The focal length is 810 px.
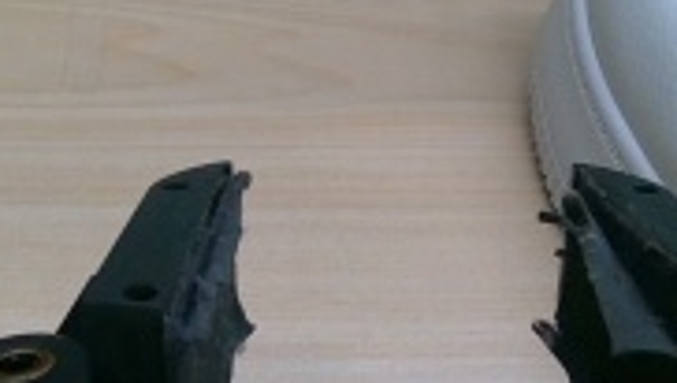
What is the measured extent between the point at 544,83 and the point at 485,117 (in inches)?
0.74

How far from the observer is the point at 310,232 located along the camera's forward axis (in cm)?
17.7

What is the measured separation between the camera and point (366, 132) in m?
0.20

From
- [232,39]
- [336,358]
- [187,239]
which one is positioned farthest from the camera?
[232,39]

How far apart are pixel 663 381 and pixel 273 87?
0.15 m

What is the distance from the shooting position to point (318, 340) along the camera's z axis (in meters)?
0.16

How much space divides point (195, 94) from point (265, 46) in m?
0.03

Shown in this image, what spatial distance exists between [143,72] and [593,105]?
0.367 ft

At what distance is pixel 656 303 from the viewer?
3.27 inches

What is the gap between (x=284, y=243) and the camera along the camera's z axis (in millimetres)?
173

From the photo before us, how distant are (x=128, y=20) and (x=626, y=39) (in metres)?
0.13

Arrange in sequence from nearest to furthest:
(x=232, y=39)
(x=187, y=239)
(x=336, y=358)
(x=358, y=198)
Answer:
(x=187, y=239), (x=336, y=358), (x=358, y=198), (x=232, y=39)

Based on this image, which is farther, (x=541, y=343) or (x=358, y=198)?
(x=358, y=198)

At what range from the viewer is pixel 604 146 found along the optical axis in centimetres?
17.4

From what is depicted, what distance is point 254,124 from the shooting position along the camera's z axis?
0.20 meters

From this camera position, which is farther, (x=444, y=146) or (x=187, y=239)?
(x=444, y=146)

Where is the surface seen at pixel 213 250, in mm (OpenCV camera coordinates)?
(-14, 7, 89)

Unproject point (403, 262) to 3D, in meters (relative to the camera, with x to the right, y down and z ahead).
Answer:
(0.014, 0.015, 0.174)

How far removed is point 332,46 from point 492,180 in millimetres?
64

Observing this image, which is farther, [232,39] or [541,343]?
[232,39]

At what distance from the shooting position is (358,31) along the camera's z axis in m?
0.24

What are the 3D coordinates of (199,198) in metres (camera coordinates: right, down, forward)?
(-0.016, 0.001, 0.094)

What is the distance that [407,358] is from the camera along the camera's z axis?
0.512 ft
